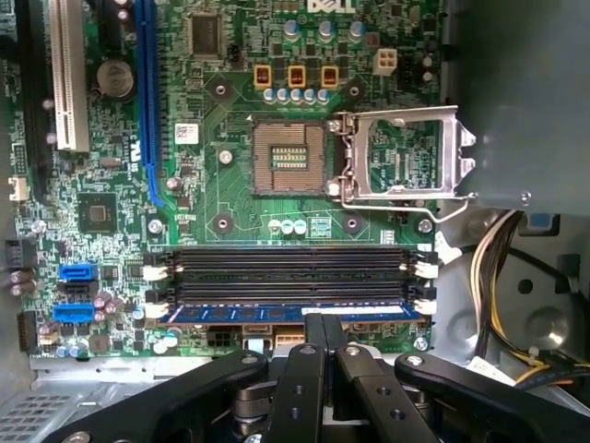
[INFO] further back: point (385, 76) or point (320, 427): point (385, 76)
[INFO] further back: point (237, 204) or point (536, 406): point (237, 204)
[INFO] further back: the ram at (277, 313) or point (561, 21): the ram at (277, 313)
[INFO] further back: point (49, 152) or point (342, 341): point (49, 152)
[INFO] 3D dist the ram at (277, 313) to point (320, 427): 12.4cm
